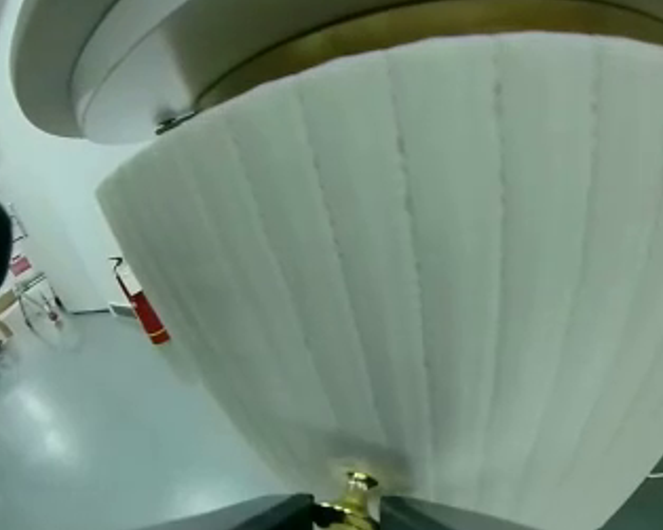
> What's nearer the camera in this picture, point (193, 484) or point (74, 309)?
[1] point (193, 484)
[2] point (74, 309)
1
> In terms of distance from the camera, does point (68, 231) exceed point (68, 455)?
[1] Yes
[2] No
1
> Estimate depth: point (66, 292).
[1] 4.25 m
[2] 7.10 m
[3] 2.54 m
[4] 1.52 m
3
> How far off is point (83, 326) from whoever took this picture?
[1] 2.20 m
[2] 1.16 m
[3] 4.19 m
1
> Check whether the distance from the camera to point (191, 395) is below 2.5 m.
[1] No
[2] Yes
2
